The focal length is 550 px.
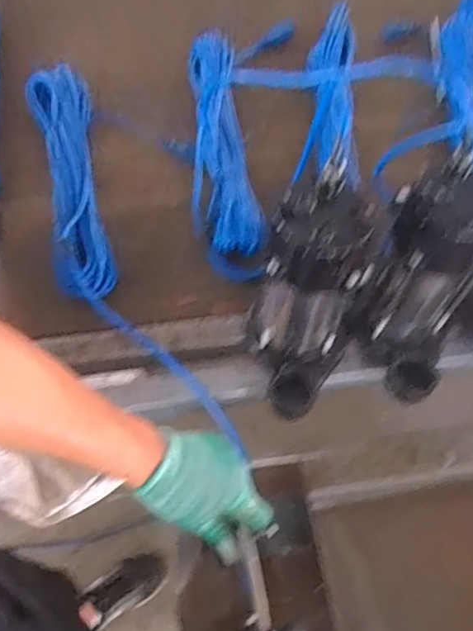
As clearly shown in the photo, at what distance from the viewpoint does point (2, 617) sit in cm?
39.6

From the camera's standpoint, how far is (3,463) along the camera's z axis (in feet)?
3.451

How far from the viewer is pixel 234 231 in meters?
0.735

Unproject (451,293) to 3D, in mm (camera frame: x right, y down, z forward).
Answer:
(230, -20, 605)

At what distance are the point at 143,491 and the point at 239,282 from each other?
12.74 inches

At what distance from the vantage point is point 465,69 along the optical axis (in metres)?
0.873

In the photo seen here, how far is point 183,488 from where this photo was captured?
48.2cm

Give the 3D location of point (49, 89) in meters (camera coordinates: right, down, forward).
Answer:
(-0.260, -0.308, 0.800)

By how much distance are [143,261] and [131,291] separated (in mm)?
45

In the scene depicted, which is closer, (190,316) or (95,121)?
(190,316)

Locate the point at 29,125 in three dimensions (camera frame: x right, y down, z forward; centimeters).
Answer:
(-31.2, -28.0, 85.8)

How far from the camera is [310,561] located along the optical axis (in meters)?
0.575

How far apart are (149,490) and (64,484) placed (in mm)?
792

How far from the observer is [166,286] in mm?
719

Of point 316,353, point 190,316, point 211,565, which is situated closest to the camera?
point 316,353

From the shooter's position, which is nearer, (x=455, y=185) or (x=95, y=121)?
(x=455, y=185)

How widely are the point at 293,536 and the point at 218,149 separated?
19.48 inches

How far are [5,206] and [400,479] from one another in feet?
1.999

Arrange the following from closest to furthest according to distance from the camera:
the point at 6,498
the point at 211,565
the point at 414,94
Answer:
the point at 211,565, the point at 414,94, the point at 6,498

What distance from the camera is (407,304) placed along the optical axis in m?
0.617

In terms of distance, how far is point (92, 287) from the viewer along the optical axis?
0.677 m

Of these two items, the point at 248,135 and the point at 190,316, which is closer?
the point at 190,316

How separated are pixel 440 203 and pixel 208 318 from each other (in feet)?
1.000
